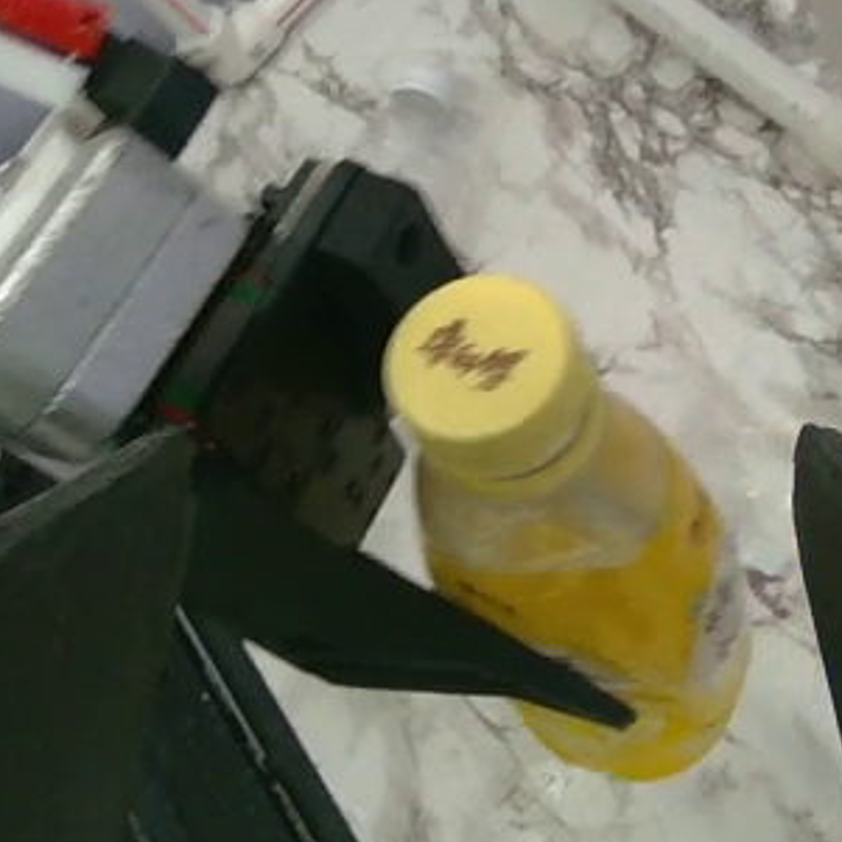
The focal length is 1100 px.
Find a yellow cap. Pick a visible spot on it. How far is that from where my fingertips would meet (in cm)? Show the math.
Where the fingertips would meet: pixel (488, 454), depth ≈ 14.9 cm
Yellow cap: pixel (488, 365), depth ≈ 16.4 cm
Forward = object depth - fingertip depth = 16.4 - 14.9 = 1.5 cm
Right of the fingertips ≈ -0.1 cm
Down from the fingertips ≈ -1.1 cm
Total distance = √(forward² + right² + down²) = √(1.5² + (-0.1)² + (-1.1)²) = 1.9 cm
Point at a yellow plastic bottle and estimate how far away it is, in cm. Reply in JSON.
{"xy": [569, 524], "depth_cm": 18.9}
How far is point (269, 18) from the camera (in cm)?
68.1
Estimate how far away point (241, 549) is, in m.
0.199
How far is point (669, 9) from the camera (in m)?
0.567
